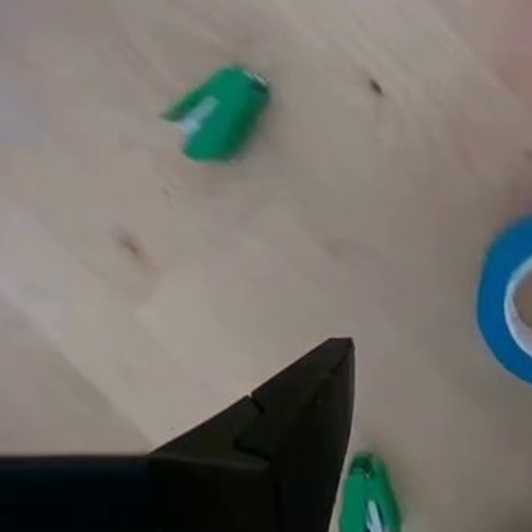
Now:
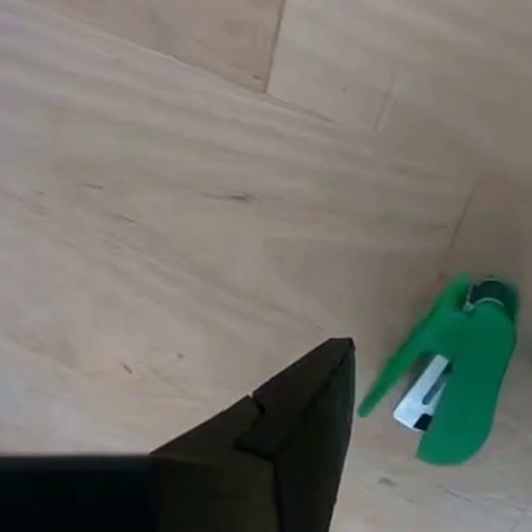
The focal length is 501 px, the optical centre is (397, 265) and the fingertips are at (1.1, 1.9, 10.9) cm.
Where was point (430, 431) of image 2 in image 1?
[195, 140]
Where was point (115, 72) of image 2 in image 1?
out of view
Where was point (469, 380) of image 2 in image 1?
[220, 114]
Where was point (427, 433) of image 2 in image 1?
[193, 140]
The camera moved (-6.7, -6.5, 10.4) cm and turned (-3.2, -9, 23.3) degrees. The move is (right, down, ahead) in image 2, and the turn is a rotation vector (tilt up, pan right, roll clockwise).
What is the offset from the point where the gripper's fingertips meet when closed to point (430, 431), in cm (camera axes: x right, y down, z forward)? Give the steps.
In image 1: (195, 140)
Lens distortion: small
With the camera's turn undone = (195, 140) rotated by (3.2, 9, -23.3) degrees = (242, 190)
Parallax in y = 190 - 431 = -241 px
Pixels from centre = 190 - 265 = -75 px
Depth = (focal length × move down - pixels from centre × move ahead) / parallax = (501 × (-6.5) - (-75) × 10.4) / (-241) = (-3256.5 - (-780)) / (-241) = -2476.5 / (-241) = 10.3 cm
Right of the camera = (x - centre x) × depth / focal length = (430 - 397) × 10.3 / 501 = 0.7 cm
Down from the camera = (y - centre y) × depth / focal length = (431 - 265) × 10.3 / 501 = 3.4 cm
From the fingertips = (right, down, depth) - fingertips = (0.7, 3.4, 10.3) - (1.1, 1.9, 10.9) = (-0.4, 1.5, -0.6) cm
Between the fingers? maybe
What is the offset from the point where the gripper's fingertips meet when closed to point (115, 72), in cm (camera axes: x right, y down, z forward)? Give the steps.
In image 1: out of view, so can't triangulate
Estimated depth ≈ 9.9 cm
Right of the camera = (x - centre x) × depth / focal length = (115 - 397) × 9.9 / 501 = -5.6 cm
Down from the camera = (y - centre y) × depth / focal length = (72 - 265) × 9.9 / 501 = -3.8 cm
From the fingertips = (right, down, depth) - fingertips = (-5.6, -3.8, 9.9) - (1.1, 1.9, 10.9) = (-6.7, -5.7, -1.0) cm
Between the fingers? no
